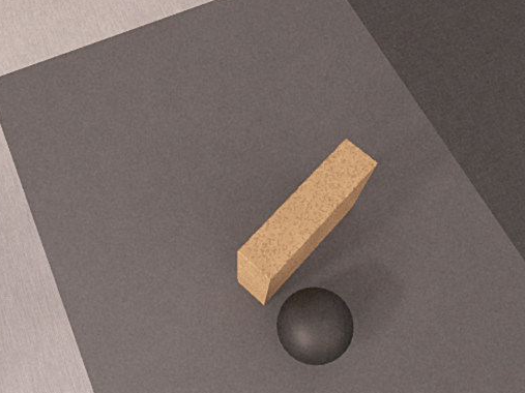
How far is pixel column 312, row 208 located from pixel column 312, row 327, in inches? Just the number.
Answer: 3.8
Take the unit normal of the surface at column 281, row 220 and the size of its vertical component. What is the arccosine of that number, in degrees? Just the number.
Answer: 0
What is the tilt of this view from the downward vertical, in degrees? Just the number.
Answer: 22
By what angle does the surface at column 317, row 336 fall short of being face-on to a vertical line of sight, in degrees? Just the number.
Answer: 24
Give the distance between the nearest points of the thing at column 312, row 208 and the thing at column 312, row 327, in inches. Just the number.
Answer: 0.6
